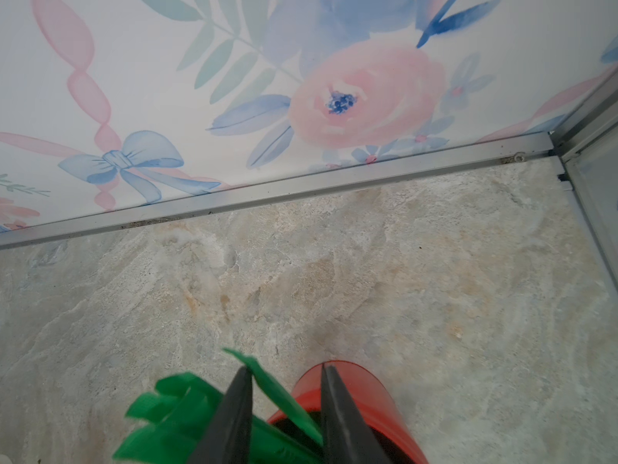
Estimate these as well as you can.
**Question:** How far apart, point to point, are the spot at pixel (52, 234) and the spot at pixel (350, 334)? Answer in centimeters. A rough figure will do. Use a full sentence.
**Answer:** The real-world distance between the spot at pixel (52, 234) and the spot at pixel (350, 334) is approximately 44 cm.

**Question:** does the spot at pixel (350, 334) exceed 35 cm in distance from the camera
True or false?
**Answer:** false

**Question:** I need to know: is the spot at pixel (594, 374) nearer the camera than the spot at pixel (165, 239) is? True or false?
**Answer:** true

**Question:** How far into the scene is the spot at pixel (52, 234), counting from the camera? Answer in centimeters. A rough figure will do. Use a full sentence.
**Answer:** The camera is separated from the spot at pixel (52, 234) by 36 cm.

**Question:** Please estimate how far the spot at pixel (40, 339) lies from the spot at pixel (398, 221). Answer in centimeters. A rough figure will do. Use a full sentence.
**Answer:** The distance from the spot at pixel (40, 339) to the spot at pixel (398, 221) is 47 cm.

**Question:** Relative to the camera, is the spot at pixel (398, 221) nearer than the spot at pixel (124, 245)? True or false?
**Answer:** true

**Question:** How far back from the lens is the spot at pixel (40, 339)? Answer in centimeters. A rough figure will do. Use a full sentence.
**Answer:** Along the camera's viewing axis, the spot at pixel (40, 339) is 32 cm out.

